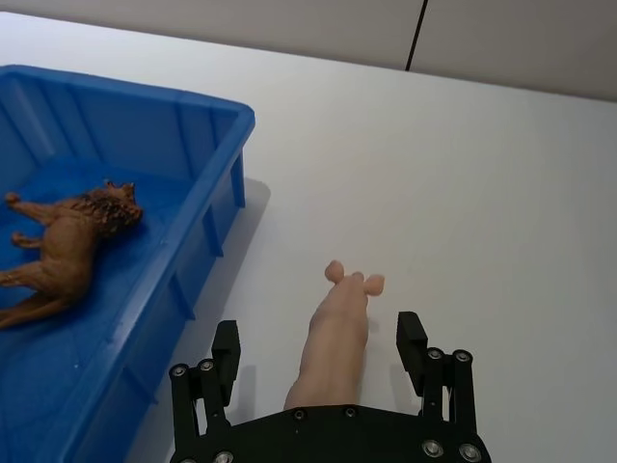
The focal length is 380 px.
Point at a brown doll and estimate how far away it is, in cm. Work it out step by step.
Position in the image: (333, 354)
Opposite edges: (309, 334), (363, 350)
Apparent size = √((363 − 309)² + (350 − 334)²) = 56 px
Actual size ≈ 2.6 cm
Depth = focal length × actual size ÷ apparent size = 380 × 2.6 ÷ 56 = 17.6 cm
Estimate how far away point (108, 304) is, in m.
0.228
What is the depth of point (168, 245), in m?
0.168
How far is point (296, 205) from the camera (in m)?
0.293
